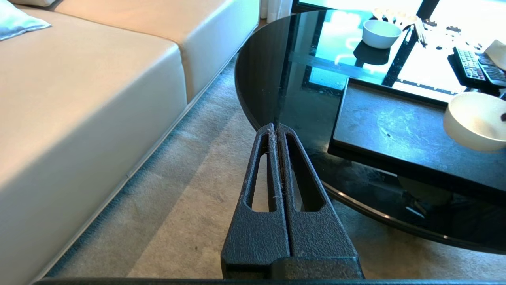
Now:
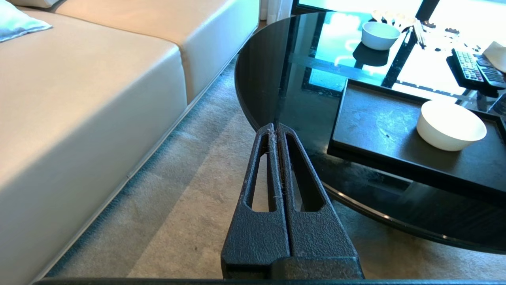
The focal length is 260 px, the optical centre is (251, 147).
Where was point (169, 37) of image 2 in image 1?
[169, 35]
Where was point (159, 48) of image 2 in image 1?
[159, 47]
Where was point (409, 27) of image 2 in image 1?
[410, 26]
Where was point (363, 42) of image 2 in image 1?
[363, 40]
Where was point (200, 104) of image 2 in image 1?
[200, 103]
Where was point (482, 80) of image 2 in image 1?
[484, 78]
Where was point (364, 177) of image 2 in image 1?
[365, 176]
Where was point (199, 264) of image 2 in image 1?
[200, 263]
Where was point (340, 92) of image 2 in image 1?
[341, 90]
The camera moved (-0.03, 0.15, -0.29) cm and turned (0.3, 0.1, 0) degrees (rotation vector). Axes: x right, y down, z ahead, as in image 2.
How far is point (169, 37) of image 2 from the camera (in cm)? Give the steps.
In image 1: (169, 35)
Lens distortion: small
Corrected for the turn = (169, 35) rotated by (-0.3, -0.1, 0) degrees = (169, 37)
Disparity in x = 169 − 169 = 0 px, too small to triangulate
Depth ≈ 86.6 cm
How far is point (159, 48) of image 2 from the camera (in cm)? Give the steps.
In image 1: (159, 47)
Lens distortion: small
Corrected for the turn = (159, 47) rotated by (-0.3, -0.1, 0) degrees = (159, 48)
Disparity in x = 159 − 159 = 0 px, too small to triangulate
Depth ≈ 81.0 cm
